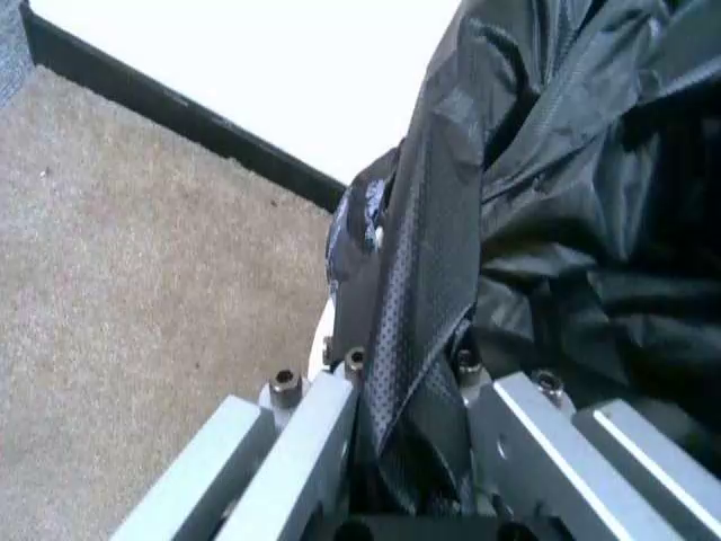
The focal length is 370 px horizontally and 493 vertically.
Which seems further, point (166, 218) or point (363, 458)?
point (166, 218)

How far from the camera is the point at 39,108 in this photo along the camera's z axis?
0.469m

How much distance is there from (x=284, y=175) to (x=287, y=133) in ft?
0.190

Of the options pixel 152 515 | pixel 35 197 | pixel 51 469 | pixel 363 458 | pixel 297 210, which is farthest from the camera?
pixel 297 210

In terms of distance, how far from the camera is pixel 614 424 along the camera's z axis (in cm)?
7.5

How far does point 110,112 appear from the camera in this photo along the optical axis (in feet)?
1.664

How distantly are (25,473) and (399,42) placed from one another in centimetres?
49.7

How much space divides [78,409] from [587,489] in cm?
45.4

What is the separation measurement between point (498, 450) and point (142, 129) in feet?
1.914

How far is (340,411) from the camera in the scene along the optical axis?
80 mm

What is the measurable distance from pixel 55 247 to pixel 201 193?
6.81 inches

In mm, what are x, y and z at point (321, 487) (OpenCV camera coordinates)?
(-8, 32, 73)

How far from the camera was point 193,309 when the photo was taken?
45.4 centimetres

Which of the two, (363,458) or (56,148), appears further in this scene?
(56,148)

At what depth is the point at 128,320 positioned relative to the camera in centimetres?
41.9

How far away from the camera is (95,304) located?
0.410 m

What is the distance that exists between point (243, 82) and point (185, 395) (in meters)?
0.303

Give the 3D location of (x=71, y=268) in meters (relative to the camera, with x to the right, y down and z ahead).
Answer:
(-0.330, -0.005, 0.414)

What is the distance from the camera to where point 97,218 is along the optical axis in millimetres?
447

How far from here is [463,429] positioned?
0.092 metres

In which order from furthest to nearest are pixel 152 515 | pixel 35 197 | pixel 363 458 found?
pixel 35 197
pixel 363 458
pixel 152 515

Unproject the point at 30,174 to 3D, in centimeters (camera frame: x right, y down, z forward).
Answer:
(-39.6, -9.1, 43.5)

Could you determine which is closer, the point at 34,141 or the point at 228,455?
the point at 228,455
